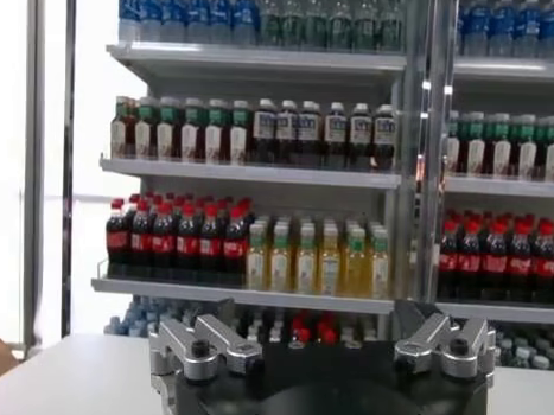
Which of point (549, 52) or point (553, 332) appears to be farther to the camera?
point (553, 332)

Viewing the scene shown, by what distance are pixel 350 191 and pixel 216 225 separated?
0.56 metres

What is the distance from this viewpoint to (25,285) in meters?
1.98

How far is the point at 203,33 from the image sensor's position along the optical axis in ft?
3.92

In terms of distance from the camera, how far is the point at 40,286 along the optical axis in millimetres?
1997

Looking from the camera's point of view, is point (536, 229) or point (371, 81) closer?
point (536, 229)

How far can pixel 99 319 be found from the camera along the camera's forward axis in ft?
5.76

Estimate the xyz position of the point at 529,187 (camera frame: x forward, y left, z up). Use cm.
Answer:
(107.3, -71.6, 5.5)

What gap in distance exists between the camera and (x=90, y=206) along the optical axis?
1.87 m

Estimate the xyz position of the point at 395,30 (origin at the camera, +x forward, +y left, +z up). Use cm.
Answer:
(112.4, -34.5, 51.4)

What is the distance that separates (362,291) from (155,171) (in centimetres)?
70.3

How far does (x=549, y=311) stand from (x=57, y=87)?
2.20 m

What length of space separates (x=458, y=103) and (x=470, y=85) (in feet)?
0.31

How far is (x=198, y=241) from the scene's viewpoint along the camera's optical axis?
1171 millimetres

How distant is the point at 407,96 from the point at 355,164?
24.0 centimetres

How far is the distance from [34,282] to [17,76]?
3.352ft

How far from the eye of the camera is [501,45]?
1.13 m

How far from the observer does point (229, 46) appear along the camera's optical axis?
3.914ft

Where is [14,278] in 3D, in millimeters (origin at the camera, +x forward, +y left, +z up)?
(2058, 1351, -364)

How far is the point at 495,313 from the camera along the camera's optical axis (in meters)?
1.07

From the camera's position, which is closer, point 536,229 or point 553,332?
point 536,229
